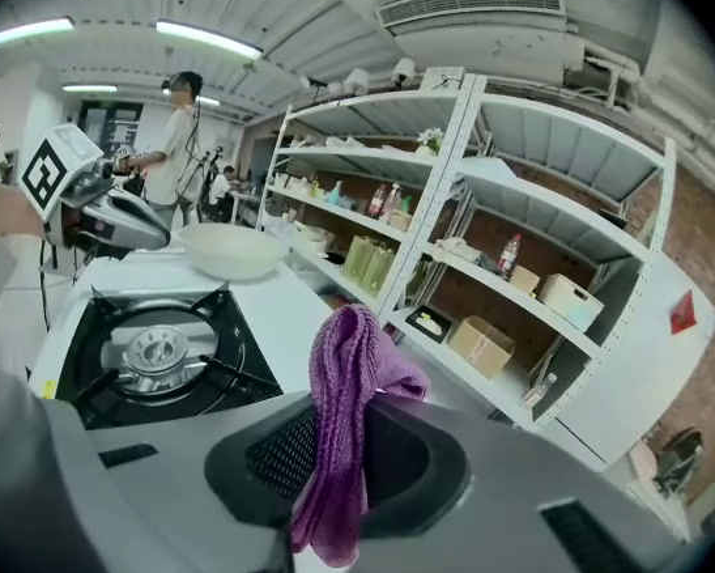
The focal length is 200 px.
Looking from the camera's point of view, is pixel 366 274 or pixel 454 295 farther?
pixel 454 295

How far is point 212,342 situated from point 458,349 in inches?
40.51

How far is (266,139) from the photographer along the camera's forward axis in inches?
96.58

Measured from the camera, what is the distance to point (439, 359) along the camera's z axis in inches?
35.79

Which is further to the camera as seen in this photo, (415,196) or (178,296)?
(415,196)

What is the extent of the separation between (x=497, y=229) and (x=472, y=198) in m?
0.282

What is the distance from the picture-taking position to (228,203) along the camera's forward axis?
9.947 feet

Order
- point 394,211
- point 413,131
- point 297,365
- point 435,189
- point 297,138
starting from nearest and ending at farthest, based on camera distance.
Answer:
point 297,365 → point 435,189 → point 394,211 → point 413,131 → point 297,138

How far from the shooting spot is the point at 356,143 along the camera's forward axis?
1.220m

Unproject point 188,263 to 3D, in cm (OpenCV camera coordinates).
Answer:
(-46.4, -6.8, 43.8)

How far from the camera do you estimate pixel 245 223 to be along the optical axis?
153.46 inches

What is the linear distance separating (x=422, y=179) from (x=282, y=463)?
1.594 metres

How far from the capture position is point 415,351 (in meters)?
1.578

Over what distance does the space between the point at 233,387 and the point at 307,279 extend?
163.8cm

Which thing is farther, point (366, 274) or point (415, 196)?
point (415, 196)

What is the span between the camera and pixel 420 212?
95.7 centimetres

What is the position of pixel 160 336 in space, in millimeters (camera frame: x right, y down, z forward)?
(-216, 54, 154)

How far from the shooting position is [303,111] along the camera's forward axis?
5.136 ft

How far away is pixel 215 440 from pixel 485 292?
5.248ft

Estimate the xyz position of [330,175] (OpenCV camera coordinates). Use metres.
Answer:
(-0.318, -1.362, 2.252)

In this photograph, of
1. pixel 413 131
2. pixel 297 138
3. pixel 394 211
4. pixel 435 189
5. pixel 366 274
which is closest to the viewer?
pixel 435 189

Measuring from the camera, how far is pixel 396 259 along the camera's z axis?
1.052 meters

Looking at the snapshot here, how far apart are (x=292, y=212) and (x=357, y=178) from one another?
0.803m
